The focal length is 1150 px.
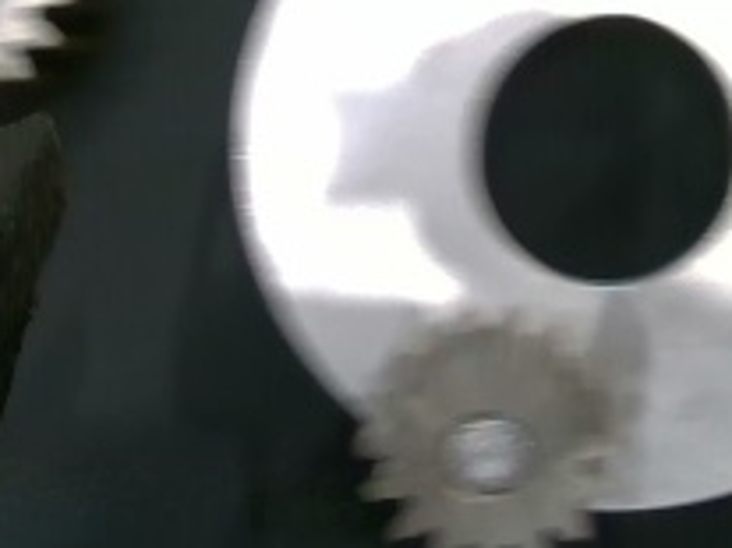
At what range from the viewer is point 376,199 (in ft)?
0.702

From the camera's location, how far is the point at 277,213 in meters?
0.216

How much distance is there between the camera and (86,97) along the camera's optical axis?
0.225 m

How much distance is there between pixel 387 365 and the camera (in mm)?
197

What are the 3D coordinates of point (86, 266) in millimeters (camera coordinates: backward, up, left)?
(-231, 2, 55)

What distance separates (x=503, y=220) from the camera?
21.8cm

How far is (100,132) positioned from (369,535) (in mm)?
96

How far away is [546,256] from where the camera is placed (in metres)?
0.218

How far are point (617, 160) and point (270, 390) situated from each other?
81 mm

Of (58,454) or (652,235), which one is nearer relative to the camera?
(652,235)

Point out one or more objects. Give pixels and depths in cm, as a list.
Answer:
- white round disc (316, 97): 21.2 cm

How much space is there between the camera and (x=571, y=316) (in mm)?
213

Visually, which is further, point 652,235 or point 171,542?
point 171,542

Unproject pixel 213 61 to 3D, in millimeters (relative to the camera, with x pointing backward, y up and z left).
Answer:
(-221, 41, 29)

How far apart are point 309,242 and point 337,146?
1.9cm

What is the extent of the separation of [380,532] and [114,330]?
0.066 meters

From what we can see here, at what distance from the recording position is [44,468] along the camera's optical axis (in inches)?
9.43

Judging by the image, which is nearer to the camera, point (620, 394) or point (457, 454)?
point (457, 454)
